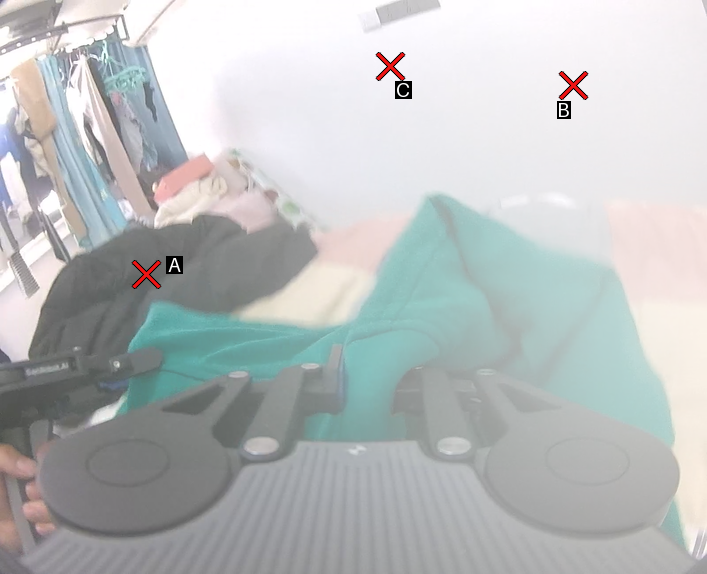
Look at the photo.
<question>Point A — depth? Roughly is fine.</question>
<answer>about 59 centimeters</answer>
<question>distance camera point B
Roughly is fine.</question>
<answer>about 94 centimeters</answer>
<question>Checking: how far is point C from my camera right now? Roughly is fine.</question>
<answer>about 121 centimeters</answer>
